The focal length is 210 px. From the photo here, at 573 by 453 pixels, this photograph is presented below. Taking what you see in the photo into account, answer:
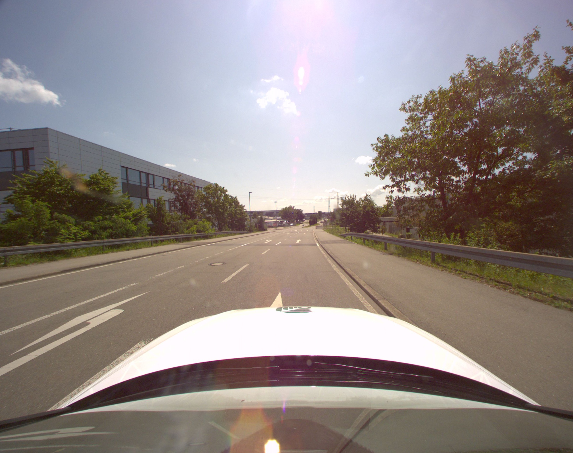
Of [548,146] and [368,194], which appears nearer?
[548,146]

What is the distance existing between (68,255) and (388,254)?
15046 mm

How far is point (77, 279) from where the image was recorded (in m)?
6.45

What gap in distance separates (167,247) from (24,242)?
6332 mm

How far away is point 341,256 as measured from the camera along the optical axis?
31.4 ft

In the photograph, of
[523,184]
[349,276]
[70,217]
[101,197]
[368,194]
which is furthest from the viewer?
[368,194]

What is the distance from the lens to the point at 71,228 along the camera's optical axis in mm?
10237

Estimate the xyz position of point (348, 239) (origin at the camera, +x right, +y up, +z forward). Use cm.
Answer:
(516, -129, 1910)

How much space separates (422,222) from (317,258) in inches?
318

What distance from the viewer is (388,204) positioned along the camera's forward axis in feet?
44.2

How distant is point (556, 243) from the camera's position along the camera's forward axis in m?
6.61

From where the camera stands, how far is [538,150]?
6050 millimetres

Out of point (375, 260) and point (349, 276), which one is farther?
point (375, 260)

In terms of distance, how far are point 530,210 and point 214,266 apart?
1044 cm

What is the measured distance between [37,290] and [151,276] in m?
2.38

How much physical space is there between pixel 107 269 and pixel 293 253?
7902 mm

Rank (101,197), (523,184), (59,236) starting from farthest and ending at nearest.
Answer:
(101,197) > (59,236) > (523,184)

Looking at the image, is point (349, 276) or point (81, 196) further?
point (81, 196)

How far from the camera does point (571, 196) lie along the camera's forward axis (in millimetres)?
5601

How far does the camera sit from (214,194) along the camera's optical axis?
3441 centimetres

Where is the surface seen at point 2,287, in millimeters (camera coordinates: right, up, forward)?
(-7581, -1616, 5652)

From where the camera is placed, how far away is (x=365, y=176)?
12.8m

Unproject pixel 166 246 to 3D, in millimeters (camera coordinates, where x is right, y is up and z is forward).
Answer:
(-9380, -1571, 16227)
